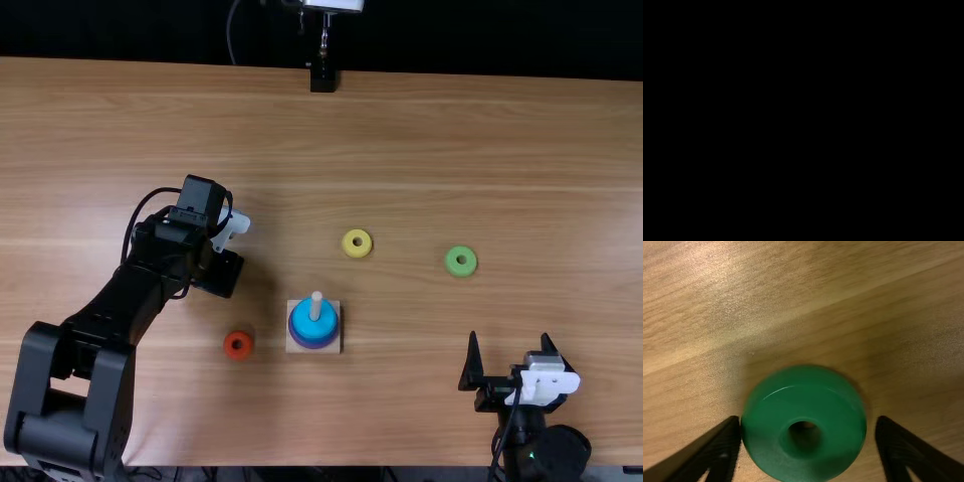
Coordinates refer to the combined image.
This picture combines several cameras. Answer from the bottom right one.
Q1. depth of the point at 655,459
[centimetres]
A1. ~10.9 cm

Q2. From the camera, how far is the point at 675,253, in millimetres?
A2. ~81 mm

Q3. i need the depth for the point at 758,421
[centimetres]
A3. ~8.2 cm

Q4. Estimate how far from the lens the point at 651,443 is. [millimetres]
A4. ~106 mm

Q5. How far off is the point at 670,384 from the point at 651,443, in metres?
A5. ~0.039 m

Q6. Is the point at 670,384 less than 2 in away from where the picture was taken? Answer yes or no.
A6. no

